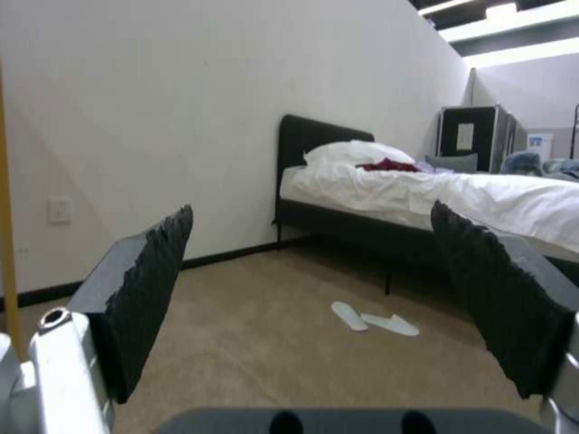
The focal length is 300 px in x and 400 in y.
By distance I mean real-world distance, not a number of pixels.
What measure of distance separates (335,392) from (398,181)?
39.65 inches

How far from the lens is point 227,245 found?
6.885 ft

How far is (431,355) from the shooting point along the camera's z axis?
1.20 metres

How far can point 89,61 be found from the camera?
55.84 inches

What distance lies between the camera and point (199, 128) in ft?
6.09

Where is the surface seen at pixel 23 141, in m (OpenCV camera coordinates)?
(-1.176, -0.249, 1.288)

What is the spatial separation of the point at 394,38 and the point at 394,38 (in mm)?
24

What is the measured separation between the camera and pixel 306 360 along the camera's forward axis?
112.2cm

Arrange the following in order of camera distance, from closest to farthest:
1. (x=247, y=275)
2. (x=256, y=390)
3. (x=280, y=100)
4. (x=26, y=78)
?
(x=256, y=390) → (x=26, y=78) → (x=247, y=275) → (x=280, y=100)

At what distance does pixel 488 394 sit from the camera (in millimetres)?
1012

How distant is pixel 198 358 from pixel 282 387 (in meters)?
0.33

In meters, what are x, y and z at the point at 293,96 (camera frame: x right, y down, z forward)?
(0.022, -0.734, 2.372)

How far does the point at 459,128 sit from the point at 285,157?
329.9cm

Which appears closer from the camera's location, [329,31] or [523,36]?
[329,31]

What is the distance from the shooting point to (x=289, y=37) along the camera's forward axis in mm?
2276

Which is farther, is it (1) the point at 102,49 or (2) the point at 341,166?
(2) the point at 341,166

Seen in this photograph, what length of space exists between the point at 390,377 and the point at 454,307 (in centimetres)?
79.0

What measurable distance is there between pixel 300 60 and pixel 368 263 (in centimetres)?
132.3

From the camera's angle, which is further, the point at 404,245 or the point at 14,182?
the point at 404,245

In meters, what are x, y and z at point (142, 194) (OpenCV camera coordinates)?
(-0.839, -0.096, 1.657)

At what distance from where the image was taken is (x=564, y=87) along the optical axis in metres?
4.45

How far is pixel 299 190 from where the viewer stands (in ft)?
7.26

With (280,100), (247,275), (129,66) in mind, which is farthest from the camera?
(280,100)
